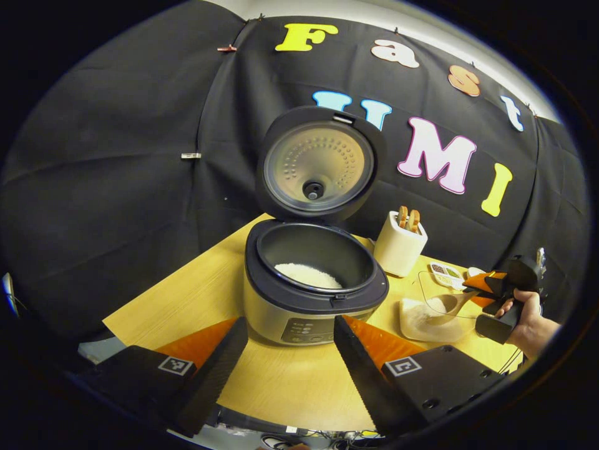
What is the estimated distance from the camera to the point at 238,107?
75.3cm

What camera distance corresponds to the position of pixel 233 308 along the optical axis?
350 millimetres

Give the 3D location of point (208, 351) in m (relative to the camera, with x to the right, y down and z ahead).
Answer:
(-0.050, 0.081, 0.082)

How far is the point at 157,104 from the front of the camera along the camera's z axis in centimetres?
47.3

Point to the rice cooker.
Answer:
(316,281)

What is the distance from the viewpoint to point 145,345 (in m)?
0.192

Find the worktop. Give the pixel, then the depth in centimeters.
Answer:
(188, 300), 33.0 centimeters

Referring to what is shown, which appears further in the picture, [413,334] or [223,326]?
[413,334]

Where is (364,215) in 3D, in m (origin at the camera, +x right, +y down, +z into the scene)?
(0.278, -0.048, 0.826)

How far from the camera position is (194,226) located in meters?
0.922

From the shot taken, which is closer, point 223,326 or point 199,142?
point 223,326

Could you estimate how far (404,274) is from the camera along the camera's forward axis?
550 millimetres

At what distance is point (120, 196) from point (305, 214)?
665 millimetres

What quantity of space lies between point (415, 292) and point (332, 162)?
48.2 centimetres

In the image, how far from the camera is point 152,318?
9.95 inches

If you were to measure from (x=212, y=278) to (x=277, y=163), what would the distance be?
321 mm

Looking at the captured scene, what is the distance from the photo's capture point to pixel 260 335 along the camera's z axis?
0.988 ft

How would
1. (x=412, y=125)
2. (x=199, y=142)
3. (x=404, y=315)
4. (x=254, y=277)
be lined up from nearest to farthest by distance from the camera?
(x=254, y=277)
(x=404, y=315)
(x=412, y=125)
(x=199, y=142)

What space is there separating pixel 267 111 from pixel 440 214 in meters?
0.918
